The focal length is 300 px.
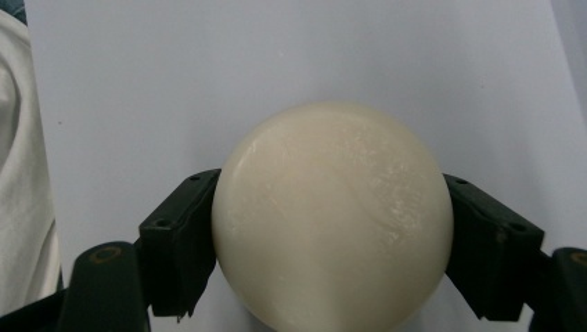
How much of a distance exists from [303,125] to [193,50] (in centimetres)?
6.7

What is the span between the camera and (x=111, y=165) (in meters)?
0.111

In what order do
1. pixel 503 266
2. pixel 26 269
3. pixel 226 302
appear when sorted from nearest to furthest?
pixel 503 266 → pixel 226 302 → pixel 26 269

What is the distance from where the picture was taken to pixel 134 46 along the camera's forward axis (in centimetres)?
11.5

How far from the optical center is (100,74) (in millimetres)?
114

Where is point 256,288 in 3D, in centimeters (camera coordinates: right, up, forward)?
(-0.9, -2.9, 7.1)

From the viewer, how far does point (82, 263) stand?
0.198 feet

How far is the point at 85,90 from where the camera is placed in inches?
4.47

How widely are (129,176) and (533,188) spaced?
151 millimetres

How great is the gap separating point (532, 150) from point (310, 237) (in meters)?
0.099

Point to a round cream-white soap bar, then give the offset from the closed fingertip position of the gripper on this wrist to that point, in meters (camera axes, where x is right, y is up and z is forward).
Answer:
(332, 220), offset (0.000, -0.006, -0.042)

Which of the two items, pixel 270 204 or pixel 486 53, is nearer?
pixel 270 204

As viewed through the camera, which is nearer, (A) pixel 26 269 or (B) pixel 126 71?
(B) pixel 126 71

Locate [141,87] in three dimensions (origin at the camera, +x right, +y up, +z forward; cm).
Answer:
(-5.7, 3.0, 11.4)

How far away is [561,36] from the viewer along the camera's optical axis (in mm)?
116

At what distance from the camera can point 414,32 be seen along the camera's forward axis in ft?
0.381

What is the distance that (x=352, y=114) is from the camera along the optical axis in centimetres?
7.6

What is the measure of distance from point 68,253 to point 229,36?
10.0 cm

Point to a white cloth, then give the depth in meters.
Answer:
(21, 180), 0.188 meters
